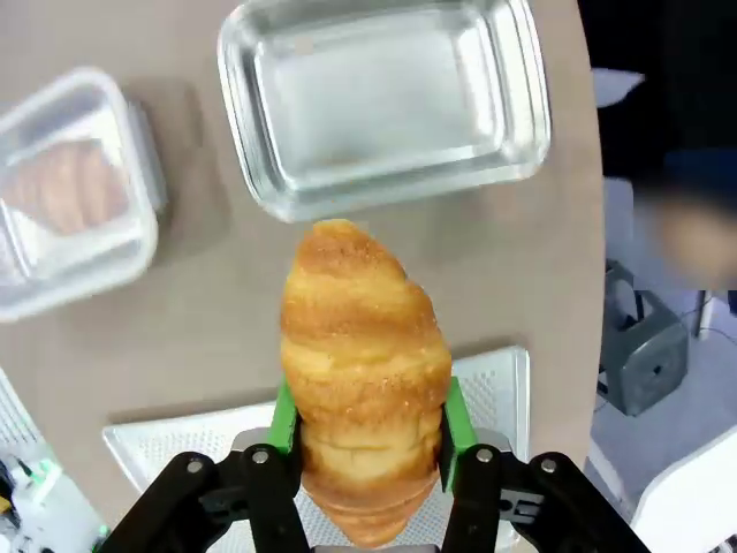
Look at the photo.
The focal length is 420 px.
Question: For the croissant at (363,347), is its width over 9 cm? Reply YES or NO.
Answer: NO

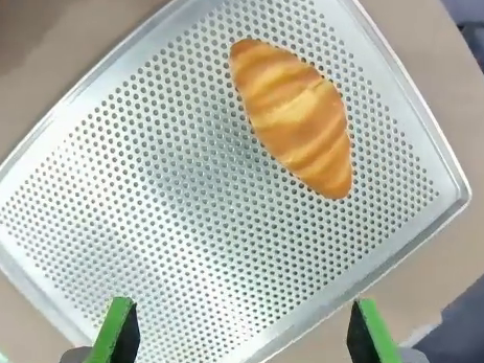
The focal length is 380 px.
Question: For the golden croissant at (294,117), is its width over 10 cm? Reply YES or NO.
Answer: NO

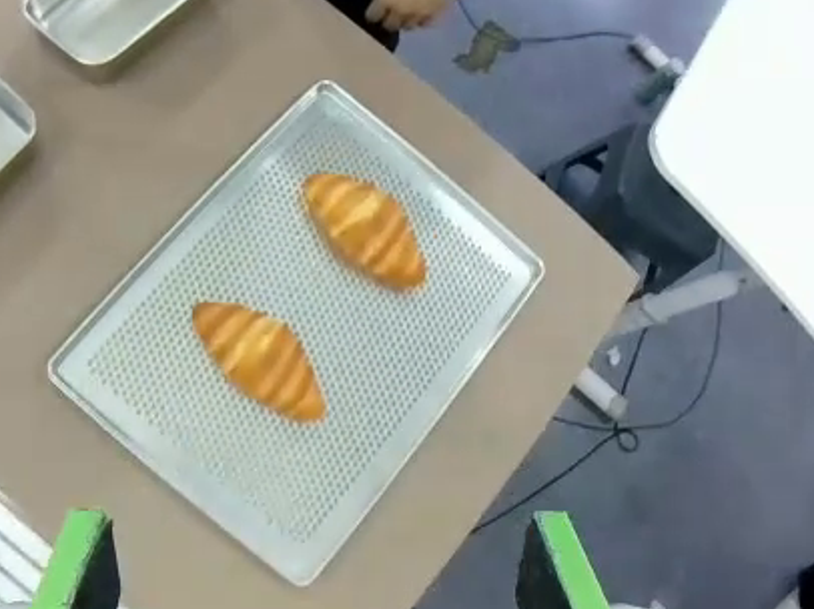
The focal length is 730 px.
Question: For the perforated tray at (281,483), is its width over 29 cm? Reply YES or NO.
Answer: YES

